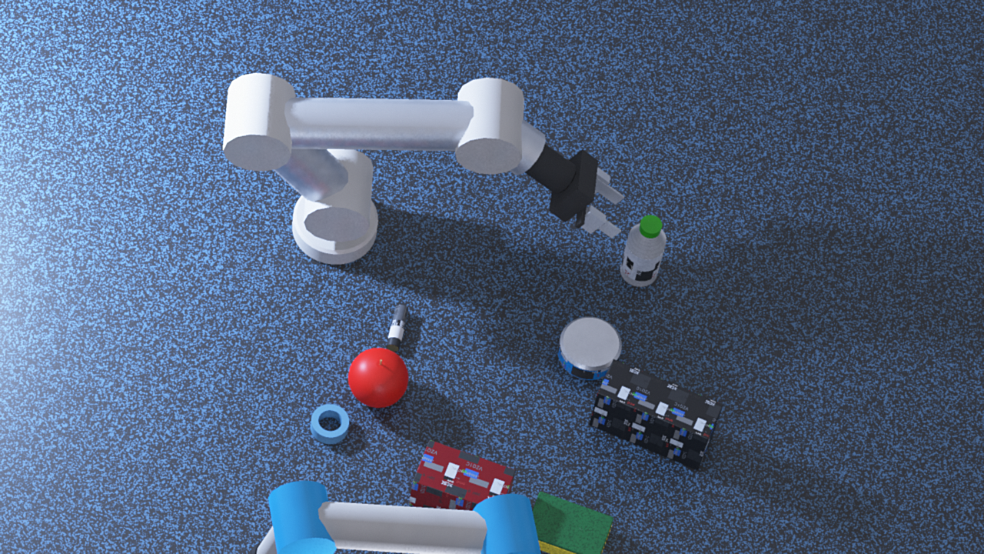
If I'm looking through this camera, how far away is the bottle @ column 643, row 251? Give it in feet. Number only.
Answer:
16
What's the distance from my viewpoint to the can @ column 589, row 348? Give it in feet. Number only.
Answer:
16
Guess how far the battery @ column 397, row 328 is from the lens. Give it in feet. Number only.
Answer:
16
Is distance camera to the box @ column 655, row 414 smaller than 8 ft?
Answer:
Nope
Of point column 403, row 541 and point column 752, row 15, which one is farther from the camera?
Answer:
point column 752, row 15
